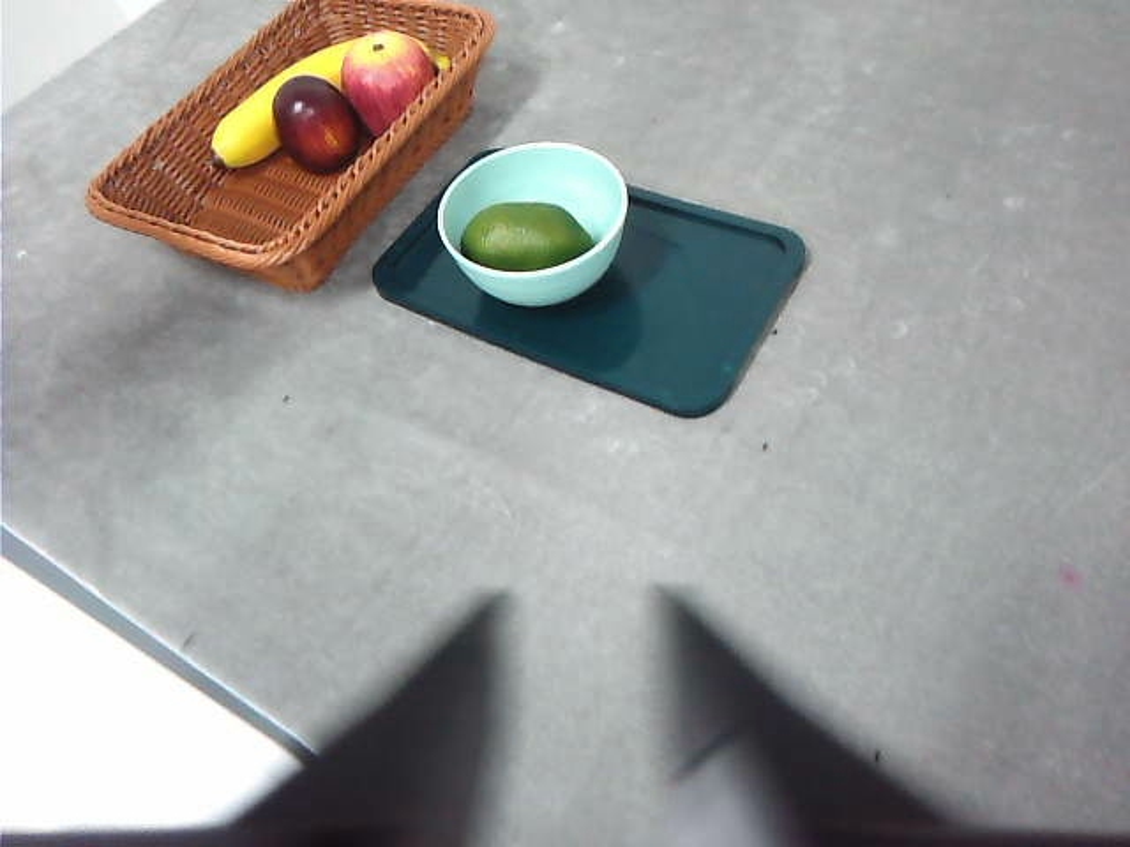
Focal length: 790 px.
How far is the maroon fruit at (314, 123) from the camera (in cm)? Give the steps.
True span ≈ 5.9 cm
Edge pixels: (287, 151), (343, 95)
Span in pixels = √((343 - 287)² + (151 - 95)²) = 79 px
Distance from the camera = focal length · true span / span in pixels = 790 · 5.9 / 79 = 59.0 cm
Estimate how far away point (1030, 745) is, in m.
0.351
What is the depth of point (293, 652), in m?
0.415
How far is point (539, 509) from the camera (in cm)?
44.6
